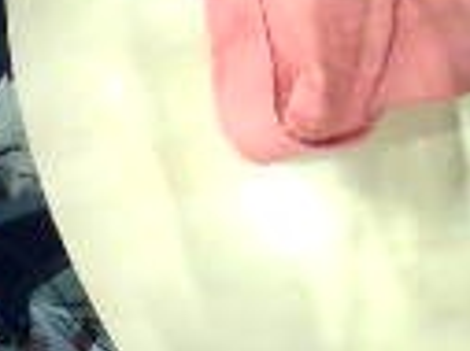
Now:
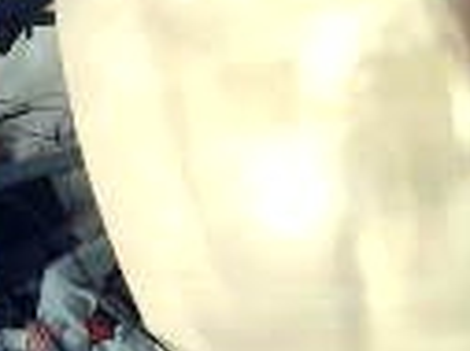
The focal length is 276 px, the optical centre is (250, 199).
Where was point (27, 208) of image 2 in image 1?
[27, 242]
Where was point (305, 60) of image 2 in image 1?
[209, 133]
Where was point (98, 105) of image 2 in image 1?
[57, 170]
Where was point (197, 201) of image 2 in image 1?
[143, 256]
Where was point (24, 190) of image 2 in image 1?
[23, 224]
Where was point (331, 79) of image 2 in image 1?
[232, 149]
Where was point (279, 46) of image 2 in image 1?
[186, 120]
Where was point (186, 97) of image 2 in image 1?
[121, 167]
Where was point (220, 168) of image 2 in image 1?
[155, 228]
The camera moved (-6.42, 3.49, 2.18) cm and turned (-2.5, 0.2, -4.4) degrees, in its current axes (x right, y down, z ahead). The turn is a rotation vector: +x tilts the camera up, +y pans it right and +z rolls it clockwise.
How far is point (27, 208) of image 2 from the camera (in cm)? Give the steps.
In image 1: (27, 242)
Lens distortion: too large to triangulate
Depth by eye ≈ 147.5 cm
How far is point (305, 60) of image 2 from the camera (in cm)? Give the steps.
In image 1: (209, 133)
Lens distortion: too large to triangulate
Depth by eye ≈ 17.5 cm
